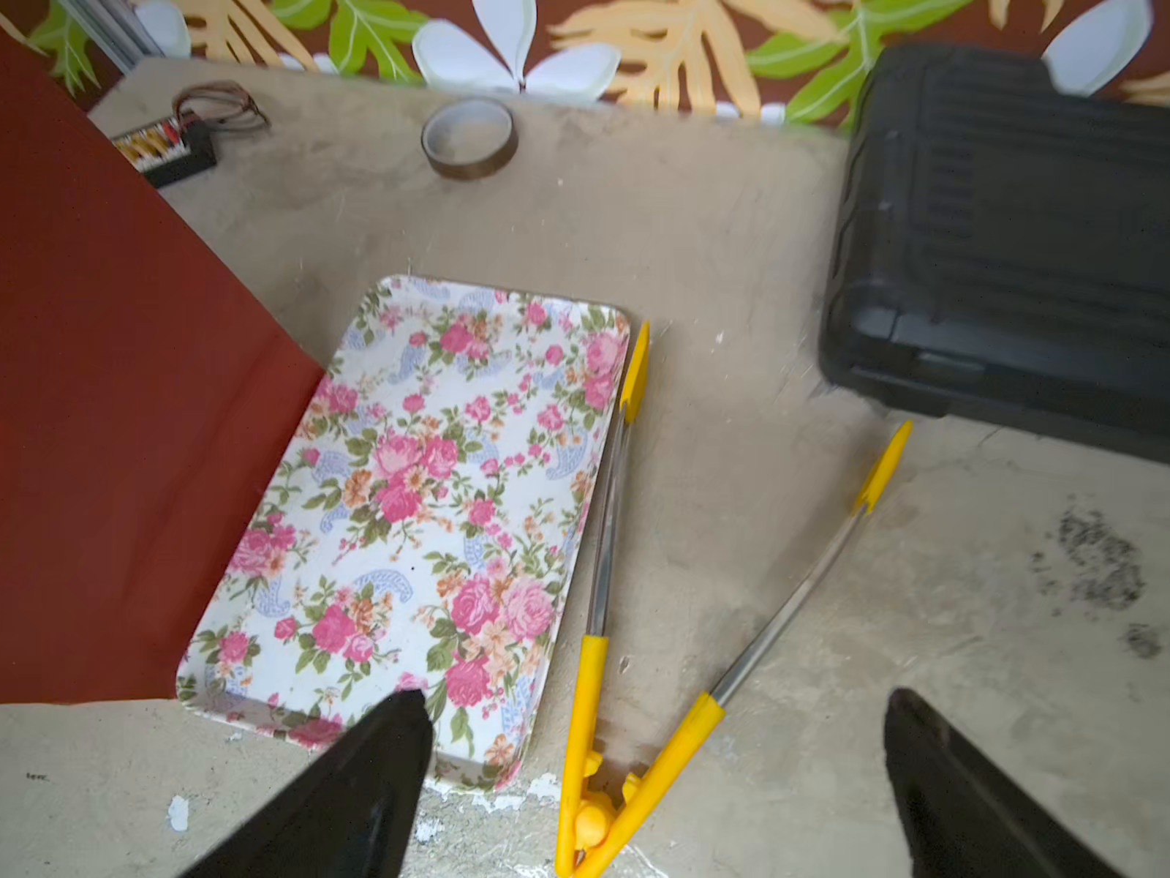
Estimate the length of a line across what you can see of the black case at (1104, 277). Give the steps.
Real size ≈ 23.1 cm
Edges: (1083, 442), (1128, 104)
Apparent size = √((1128 - 1083)² + (442 - 104)²) = 341 px
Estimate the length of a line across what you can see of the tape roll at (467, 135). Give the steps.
Real size ≈ 8.7 cm
Edges: (424, 152), (514, 126)
Apparent size = √((514 - 424)² + (152 - 126)²) = 94 px
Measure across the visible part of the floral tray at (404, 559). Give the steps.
Real size ≈ 20.7 cm
Edges: (272, 479), (575, 557)
Apparent size = √((575 - 272)² + (557 - 479)²) = 313 px
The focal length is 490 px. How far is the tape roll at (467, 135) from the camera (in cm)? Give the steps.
Depth = focal length × real size / apparent size = 490 × 8.7 / 94 = 45.4 cm
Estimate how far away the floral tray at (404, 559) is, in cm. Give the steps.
Depth = focal length × real size / apparent size = 490 × 20.7 / 313 = 32.4 cm
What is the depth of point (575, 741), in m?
0.256
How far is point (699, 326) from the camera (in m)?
0.381
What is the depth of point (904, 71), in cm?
36.8
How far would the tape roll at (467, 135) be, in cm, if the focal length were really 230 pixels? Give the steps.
Depth = focal length × real size / apparent size = 230 × 8.7 / 94 = 21.3 cm
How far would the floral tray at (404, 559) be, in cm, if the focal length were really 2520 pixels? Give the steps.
Depth = focal length × real size / apparent size = 2520 × 20.7 / 313 = 166.7 cm
